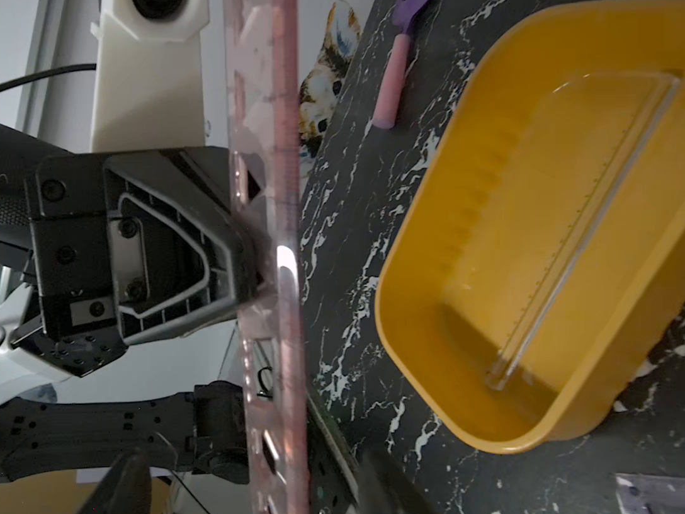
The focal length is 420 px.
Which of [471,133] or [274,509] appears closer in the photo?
[274,509]

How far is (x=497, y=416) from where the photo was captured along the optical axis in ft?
1.05

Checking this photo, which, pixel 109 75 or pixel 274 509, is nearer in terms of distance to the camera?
pixel 274 509

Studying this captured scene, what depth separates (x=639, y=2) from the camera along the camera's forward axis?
0.876ft

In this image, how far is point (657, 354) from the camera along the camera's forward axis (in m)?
0.29

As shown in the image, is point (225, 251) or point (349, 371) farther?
point (349, 371)

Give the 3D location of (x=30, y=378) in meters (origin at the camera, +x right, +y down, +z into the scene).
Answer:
(-0.254, 0.093, 0.306)

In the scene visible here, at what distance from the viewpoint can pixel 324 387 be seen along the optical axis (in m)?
0.54

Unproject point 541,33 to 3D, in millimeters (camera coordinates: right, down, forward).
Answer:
(132, -144, 318)

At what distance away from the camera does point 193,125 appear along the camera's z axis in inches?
6.79

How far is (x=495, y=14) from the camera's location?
17.09 inches

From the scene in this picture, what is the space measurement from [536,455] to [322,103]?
564 mm

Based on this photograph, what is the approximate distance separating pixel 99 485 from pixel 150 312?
0.245 feet

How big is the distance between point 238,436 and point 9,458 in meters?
0.22

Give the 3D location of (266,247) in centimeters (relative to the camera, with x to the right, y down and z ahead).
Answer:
(-2.1, -0.2, 11.0)

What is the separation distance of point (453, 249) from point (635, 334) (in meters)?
0.15

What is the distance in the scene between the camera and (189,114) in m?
0.17

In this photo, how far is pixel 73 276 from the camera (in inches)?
6.17

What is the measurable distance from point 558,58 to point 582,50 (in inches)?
0.59

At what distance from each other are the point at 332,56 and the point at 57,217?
63.2cm

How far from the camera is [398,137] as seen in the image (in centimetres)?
51.9

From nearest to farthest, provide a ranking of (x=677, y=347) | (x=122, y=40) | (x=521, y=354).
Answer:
(x=122, y=40) < (x=677, y=347) < (x=521, y=354)

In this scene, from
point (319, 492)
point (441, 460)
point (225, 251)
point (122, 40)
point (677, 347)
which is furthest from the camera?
point (319, 492)
